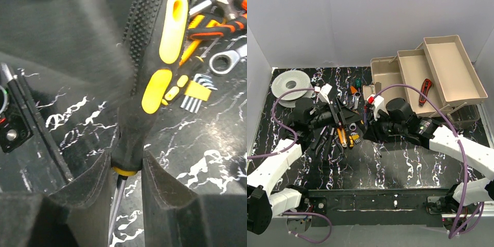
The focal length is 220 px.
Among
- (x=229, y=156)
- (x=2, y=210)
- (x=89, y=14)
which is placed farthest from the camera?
(x=229, y=156)

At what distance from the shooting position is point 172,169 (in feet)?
1.069

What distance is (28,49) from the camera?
0.073 meters

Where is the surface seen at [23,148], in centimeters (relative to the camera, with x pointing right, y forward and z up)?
(-18.4, 41.5, -4.6)

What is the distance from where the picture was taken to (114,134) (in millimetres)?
362

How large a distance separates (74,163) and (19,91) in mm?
183

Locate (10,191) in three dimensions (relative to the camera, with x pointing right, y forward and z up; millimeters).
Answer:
(-205, 410, -124)

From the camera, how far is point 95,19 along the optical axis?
2.47 inches

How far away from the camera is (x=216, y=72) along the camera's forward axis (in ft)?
1.038

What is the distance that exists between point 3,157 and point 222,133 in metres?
0.389

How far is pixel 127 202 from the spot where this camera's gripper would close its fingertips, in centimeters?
21.6

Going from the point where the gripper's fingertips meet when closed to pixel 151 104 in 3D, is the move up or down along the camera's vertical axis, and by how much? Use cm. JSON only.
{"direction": "up", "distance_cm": 3.0}

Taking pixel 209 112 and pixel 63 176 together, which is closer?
pixel 209 112

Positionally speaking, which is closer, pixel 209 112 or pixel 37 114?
pixel 209 112

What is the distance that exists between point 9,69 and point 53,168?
225 mm

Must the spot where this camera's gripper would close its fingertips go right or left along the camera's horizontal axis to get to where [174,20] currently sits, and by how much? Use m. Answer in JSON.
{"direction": "right", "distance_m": 0.019}

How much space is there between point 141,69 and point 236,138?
256 mm

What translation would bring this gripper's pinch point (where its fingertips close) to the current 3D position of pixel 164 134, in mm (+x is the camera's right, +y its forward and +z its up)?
(60, 188, 5)

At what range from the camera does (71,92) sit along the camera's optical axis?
39.9cm

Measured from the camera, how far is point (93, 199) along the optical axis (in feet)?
0.224

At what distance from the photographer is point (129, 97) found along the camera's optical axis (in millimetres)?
107

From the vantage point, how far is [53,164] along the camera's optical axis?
391mm

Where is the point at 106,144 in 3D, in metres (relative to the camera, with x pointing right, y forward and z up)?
(-0.027, 0.364, -0.035)

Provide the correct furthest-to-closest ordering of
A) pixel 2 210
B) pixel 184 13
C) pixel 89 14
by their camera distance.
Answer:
pixel 184 13 → pixel 89 14 → pixel 2 210

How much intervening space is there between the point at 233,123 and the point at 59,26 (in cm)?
29.9

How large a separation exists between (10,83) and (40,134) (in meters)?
0.130

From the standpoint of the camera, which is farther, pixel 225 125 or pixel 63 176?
pixel 63 176
